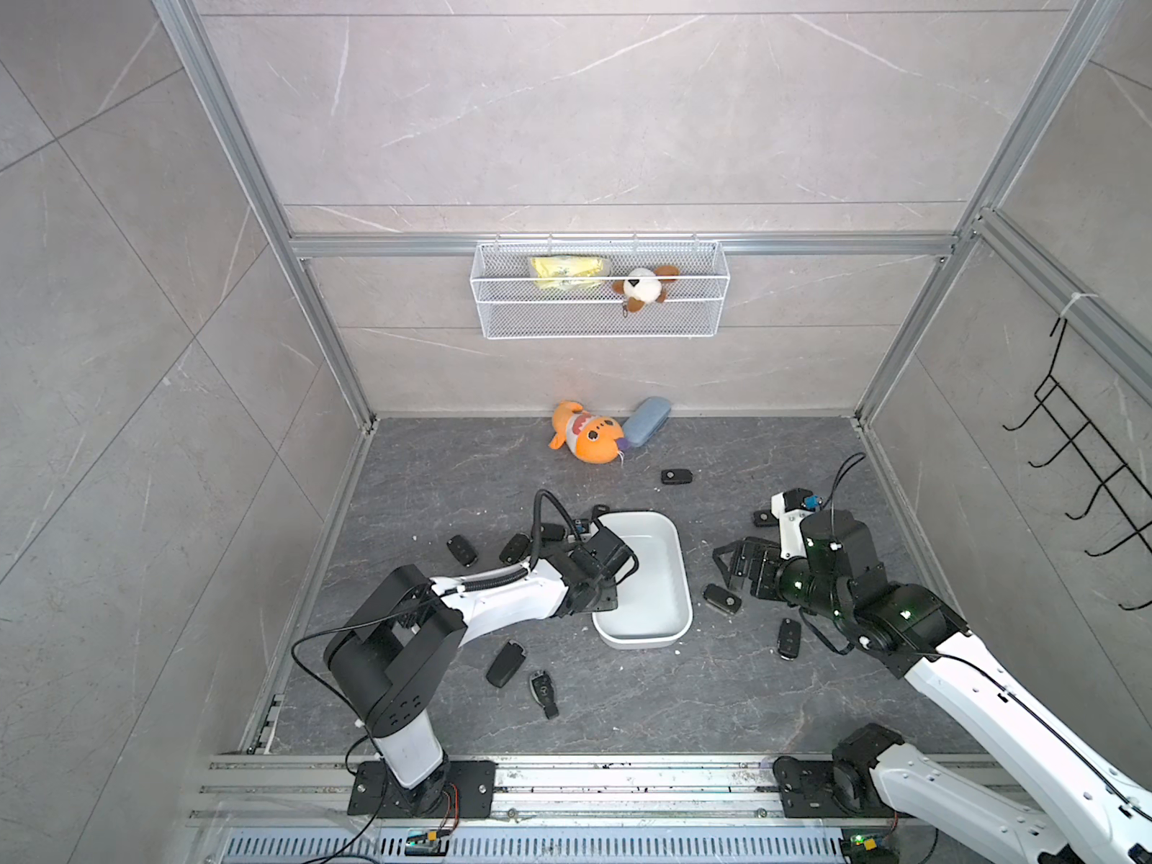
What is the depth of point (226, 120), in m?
0.778
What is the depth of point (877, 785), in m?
0.628
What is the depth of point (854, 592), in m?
0.550
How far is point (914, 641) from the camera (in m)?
0.494
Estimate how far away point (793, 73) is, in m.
0.751
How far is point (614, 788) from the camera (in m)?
0.763
